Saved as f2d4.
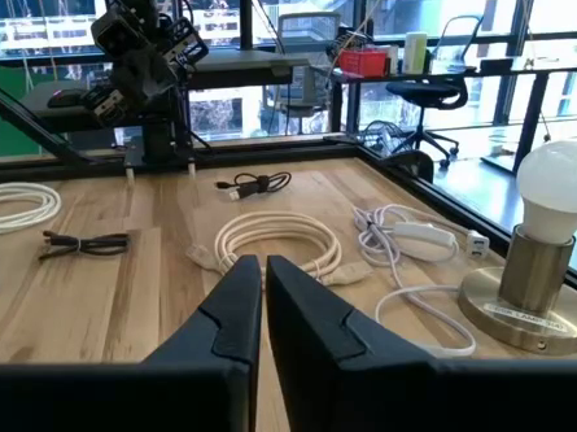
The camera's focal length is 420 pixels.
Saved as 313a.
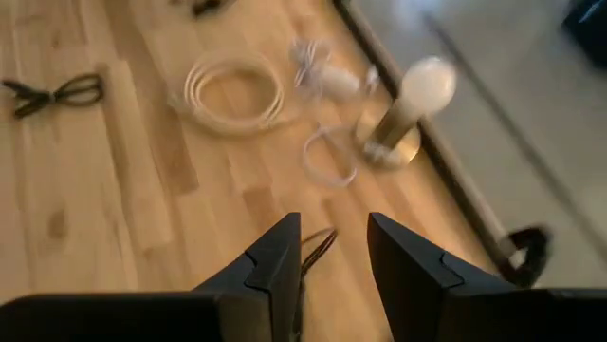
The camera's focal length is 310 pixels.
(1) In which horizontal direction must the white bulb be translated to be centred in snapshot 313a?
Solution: left
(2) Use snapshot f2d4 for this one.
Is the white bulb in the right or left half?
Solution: right
